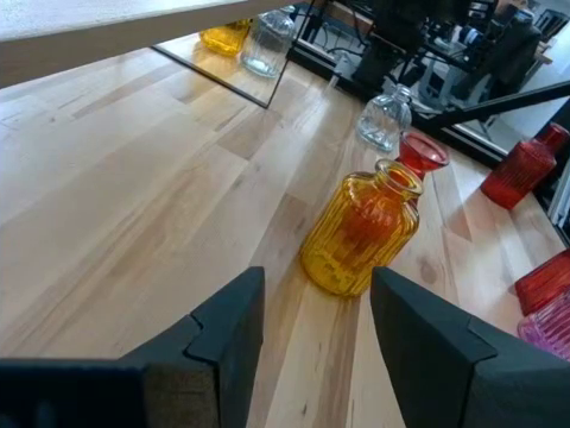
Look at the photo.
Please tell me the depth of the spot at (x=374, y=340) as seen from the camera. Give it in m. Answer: ~0.266 meters
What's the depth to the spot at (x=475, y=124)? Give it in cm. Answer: ~72.2 centimeters
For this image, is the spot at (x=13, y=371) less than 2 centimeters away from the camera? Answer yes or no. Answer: no
